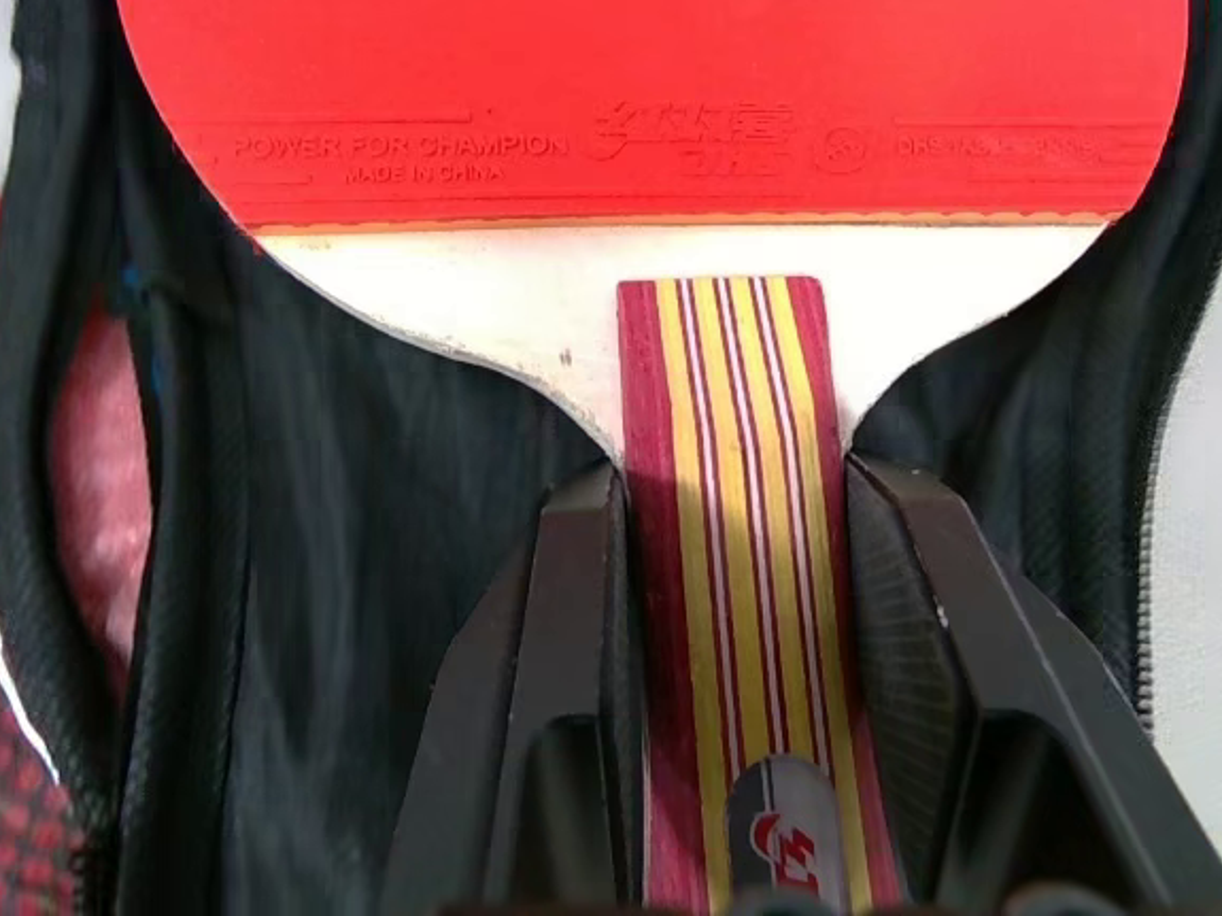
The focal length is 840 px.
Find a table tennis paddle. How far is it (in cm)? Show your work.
Pixel: (494, 109)
Endpoints: (207, 184), (1142, 184)
Size in the image = 1142 - 207 = 935 px
Physical size ~ 12.5 cm
Depth = focal length * physical size / size in the image = 840 * 12.5 / 935 = 11.2 cm
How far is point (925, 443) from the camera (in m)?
0.10
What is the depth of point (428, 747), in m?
0.06
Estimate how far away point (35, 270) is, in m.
0.11
